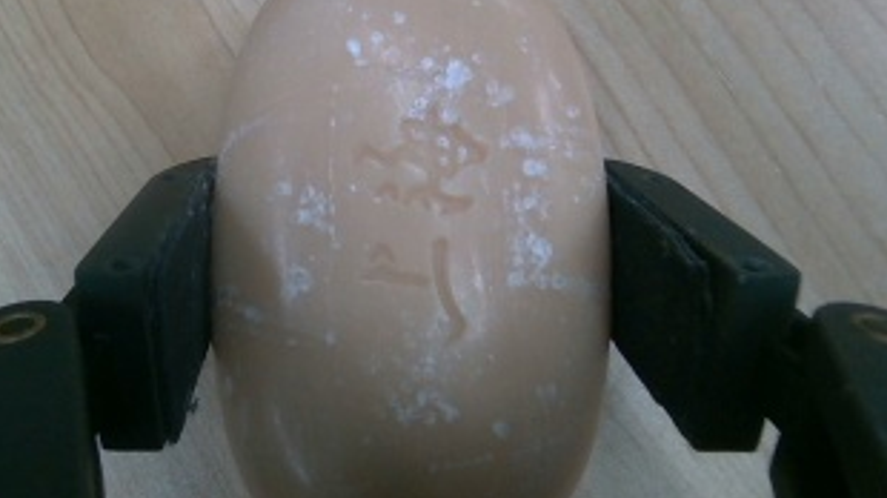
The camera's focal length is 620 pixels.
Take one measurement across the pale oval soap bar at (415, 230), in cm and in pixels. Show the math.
True span ≈ 5.0 cm
Endpoints: (216, 230), (608, 230)
Span in pixels = 608 - 216 = 392 px
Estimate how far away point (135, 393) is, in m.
0.066
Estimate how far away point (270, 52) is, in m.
0.084
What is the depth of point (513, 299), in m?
0.071
